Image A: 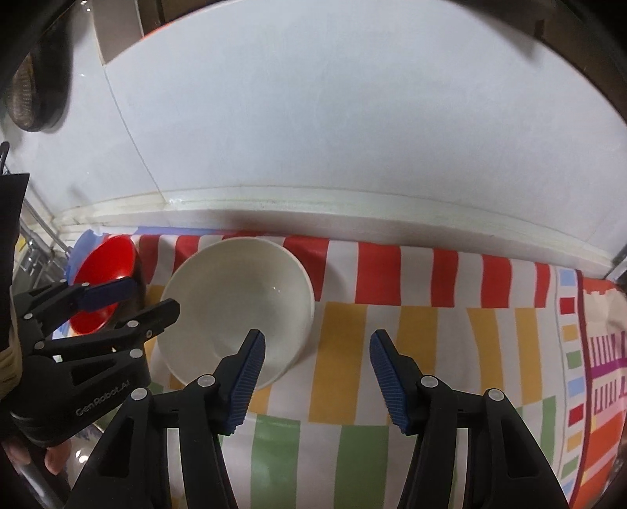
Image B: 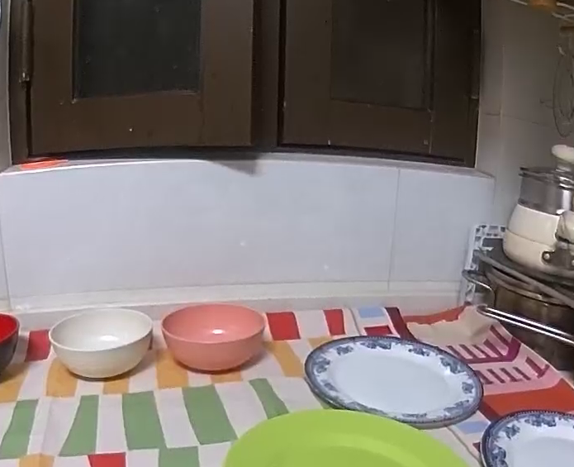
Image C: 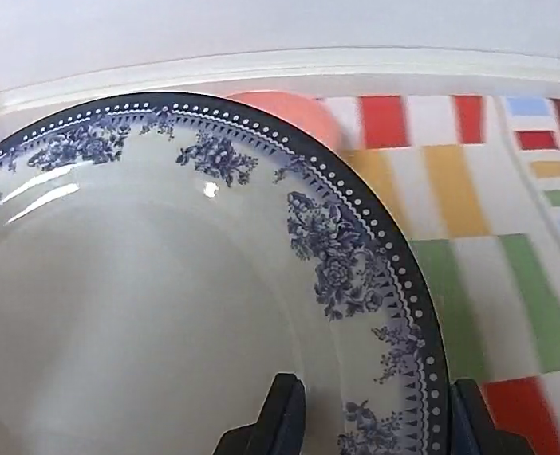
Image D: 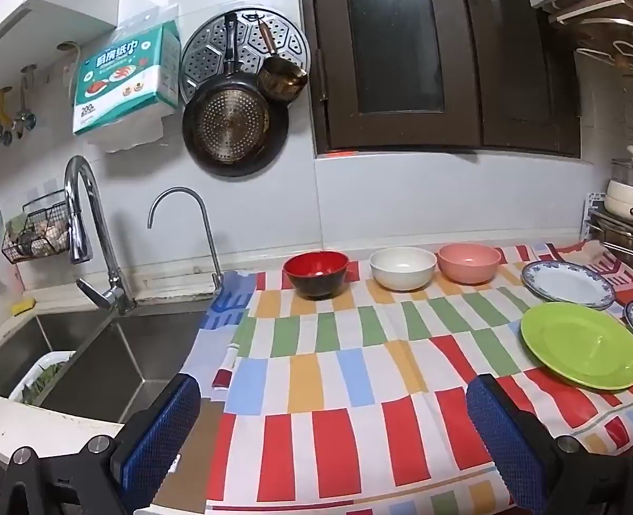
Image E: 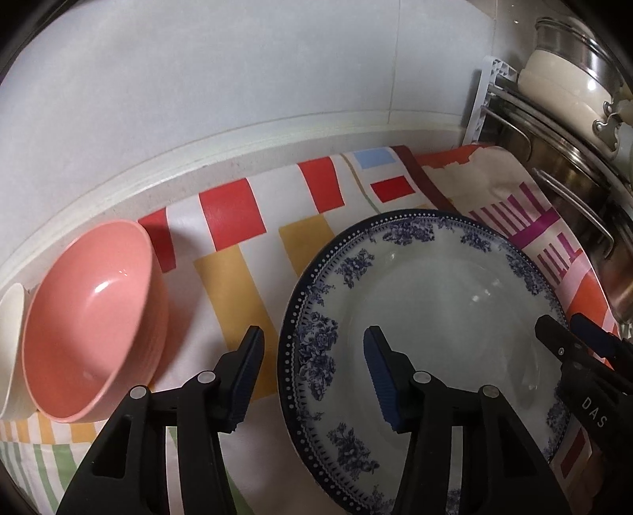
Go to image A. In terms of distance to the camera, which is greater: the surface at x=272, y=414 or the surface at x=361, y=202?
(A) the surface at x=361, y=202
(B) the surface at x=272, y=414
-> (A) the surface at x=361, y=202
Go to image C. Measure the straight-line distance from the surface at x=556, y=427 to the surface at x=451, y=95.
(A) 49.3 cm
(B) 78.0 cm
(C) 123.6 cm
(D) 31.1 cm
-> (D) 31.1 cm
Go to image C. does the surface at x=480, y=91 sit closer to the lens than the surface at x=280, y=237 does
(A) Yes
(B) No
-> (B) No
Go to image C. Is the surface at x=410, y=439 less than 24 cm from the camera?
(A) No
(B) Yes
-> (B) Yes
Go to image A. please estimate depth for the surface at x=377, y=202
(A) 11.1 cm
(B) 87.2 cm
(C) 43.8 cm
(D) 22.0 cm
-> (D) 22.0 cm
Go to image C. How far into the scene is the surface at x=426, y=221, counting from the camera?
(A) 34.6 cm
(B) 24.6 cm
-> (A) 34.6 cm
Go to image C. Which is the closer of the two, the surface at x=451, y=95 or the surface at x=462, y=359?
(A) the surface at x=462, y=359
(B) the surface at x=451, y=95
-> (A) the surface at x=462, y=359
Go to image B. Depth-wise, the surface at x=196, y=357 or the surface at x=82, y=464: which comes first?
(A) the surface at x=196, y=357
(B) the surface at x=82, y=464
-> (B) the surface at x=82, y=464
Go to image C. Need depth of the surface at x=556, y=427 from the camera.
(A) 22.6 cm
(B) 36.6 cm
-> (A) 22.6 cm
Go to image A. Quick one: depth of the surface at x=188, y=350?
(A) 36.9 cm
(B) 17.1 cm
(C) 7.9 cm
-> (B) 17.1 cm
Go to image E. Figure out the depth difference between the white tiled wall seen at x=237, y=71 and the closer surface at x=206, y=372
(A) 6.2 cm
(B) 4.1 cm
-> (A) 6.2 cm
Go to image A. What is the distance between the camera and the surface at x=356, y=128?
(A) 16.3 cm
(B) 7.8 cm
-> (A) 16.3 cm
